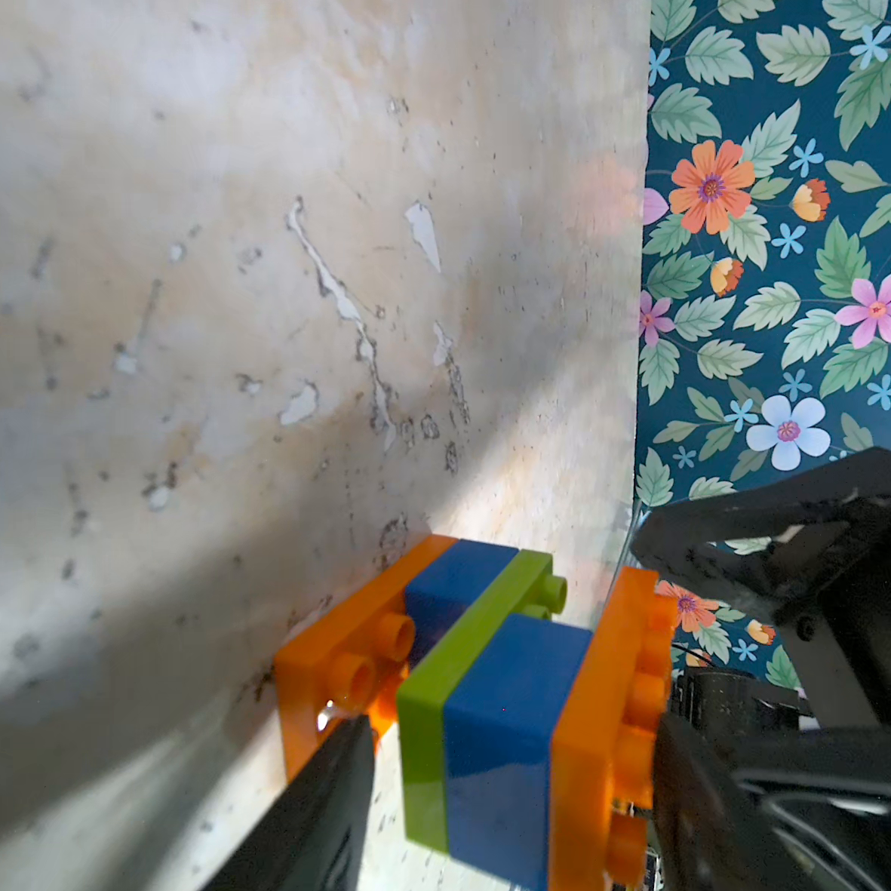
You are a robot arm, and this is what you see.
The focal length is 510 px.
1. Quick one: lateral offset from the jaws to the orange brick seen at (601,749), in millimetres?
right: 12
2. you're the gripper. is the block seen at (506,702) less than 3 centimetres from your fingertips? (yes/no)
Yes
